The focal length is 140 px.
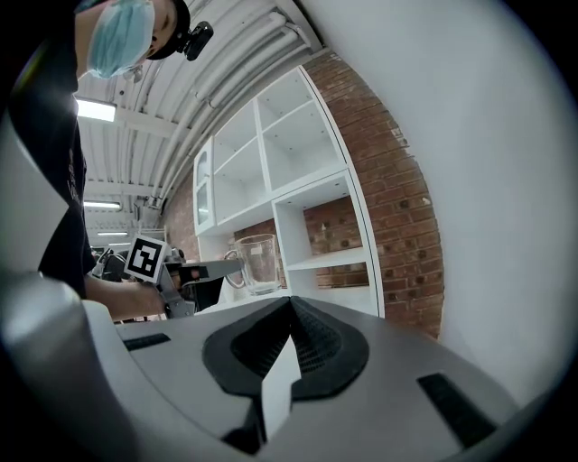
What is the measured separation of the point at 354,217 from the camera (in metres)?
0.630

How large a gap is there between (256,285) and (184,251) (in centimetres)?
242.4

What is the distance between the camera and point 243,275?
0.760 ft

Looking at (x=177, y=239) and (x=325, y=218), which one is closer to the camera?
(x=325, y=218)

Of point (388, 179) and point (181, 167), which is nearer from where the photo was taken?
point (388, 179)

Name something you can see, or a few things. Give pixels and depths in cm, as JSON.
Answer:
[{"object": "cup", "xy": [255, 263], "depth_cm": 22.4}]

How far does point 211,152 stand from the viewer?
770 millimetres

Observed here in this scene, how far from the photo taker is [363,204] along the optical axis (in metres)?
0.340

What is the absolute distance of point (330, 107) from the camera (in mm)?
677

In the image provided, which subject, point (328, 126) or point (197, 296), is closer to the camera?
point (197, 296)

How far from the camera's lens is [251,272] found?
0.225 metres

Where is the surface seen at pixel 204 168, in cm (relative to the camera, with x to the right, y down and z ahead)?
(-59.9, -42.1, 81.7)

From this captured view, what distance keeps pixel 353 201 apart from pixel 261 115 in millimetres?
627

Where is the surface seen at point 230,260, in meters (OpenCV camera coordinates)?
(-0.106, 0.057, 0.228)

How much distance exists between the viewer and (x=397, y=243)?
527 mm

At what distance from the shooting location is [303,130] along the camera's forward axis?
0.563 meters

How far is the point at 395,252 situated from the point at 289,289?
1.644 ft

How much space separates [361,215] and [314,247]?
1.413 feet
